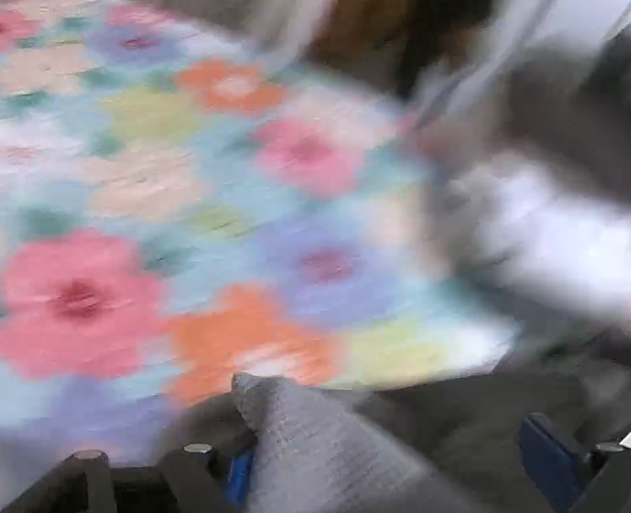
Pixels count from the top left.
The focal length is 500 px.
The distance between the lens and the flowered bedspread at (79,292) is 41.0 centimetres.
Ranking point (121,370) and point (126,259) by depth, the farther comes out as point (126,259).
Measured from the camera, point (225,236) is 53.9 centimetres away.
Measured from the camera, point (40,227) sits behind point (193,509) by 36.8 centimetres.
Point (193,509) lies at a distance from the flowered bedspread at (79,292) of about 38.3 centimetres.
